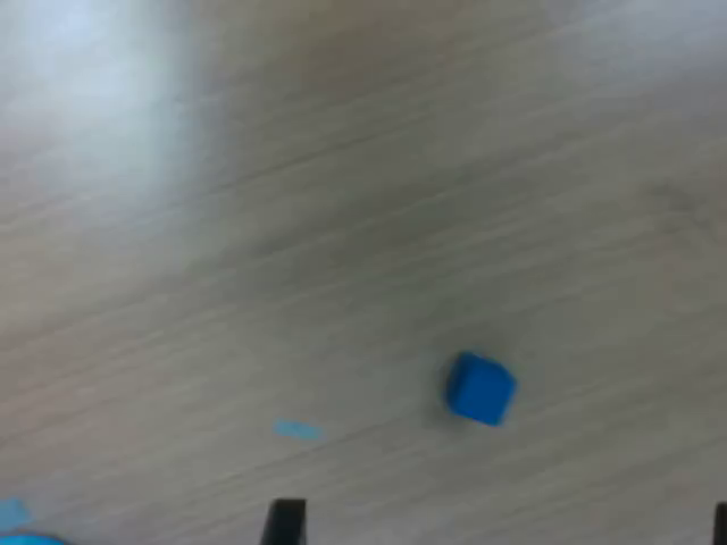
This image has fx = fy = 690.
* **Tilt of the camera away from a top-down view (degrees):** 12
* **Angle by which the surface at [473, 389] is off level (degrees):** 0
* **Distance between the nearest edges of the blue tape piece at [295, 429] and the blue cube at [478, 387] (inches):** 2.7
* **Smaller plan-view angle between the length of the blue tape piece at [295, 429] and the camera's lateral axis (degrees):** 15
